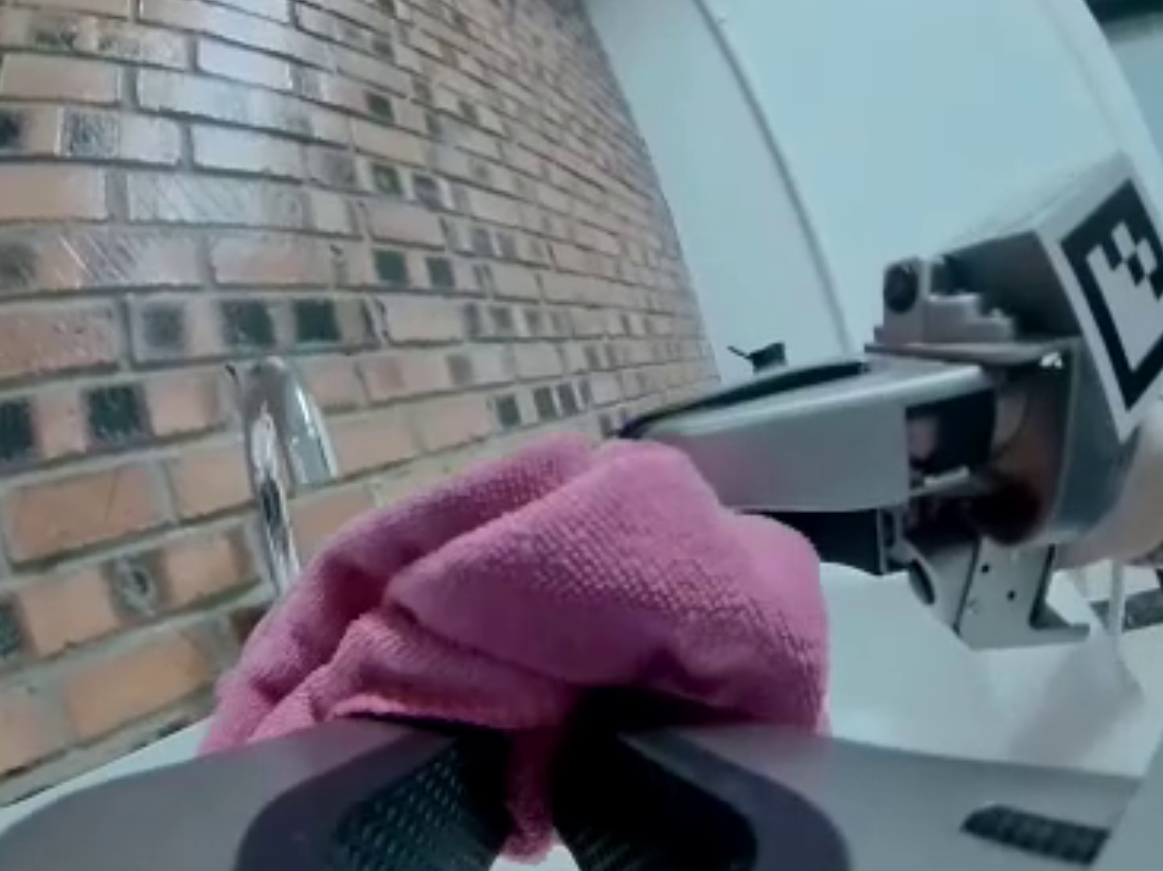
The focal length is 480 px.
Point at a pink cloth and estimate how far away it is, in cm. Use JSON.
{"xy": [567, 567], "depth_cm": 8.1}
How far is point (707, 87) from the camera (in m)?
1.273
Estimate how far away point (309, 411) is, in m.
0.205
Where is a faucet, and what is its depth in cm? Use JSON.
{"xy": [284, 433], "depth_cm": 20.0}
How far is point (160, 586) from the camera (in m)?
0.289
